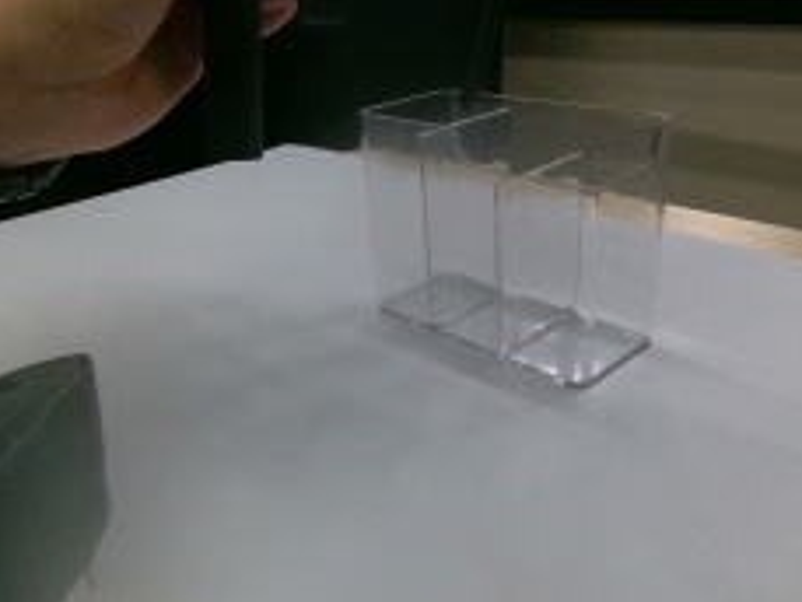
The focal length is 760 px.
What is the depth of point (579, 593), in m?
0.215
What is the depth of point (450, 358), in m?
0.340
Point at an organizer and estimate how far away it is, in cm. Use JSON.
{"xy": [520, 236], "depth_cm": 29.9}
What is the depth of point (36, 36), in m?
0.249
